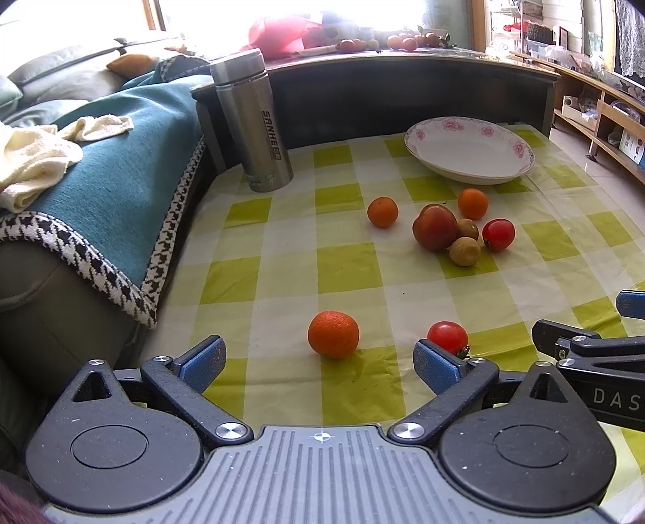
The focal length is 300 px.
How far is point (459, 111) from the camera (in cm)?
41.4
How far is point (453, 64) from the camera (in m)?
0.350
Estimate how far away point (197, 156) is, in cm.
41.6
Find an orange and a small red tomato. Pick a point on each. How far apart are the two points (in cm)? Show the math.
Orange: pixel (332, 335), depth ~ 19.6 cm
Small red tomato: pixel (498, 233), depth ~ 24.5 cm
Offset across the image ~ 17.4 cm
Depth offset = 24.5 - 19.6 = 4.9 cm
Distance = sqrt(offset across the image**2 + depth offset**2) = sqrt(17.4**2 + 4.9**2) = 18.1 cm
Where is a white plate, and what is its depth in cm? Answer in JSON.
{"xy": [475, 151], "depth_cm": 36.9}
